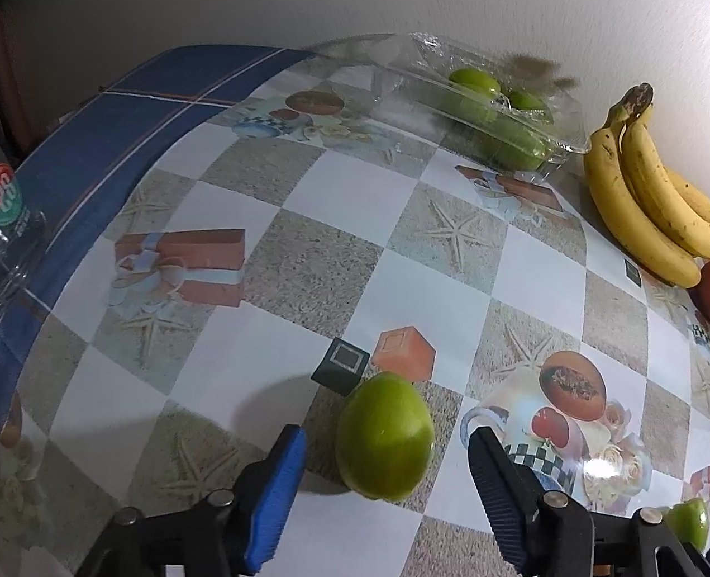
the desk at 323,260 / the surface at 138,150 distance:
21.0cm.
the desk at 323,260 camera range:
18.8cm.
the surface at 161,388 camera depth:
14.6cm.
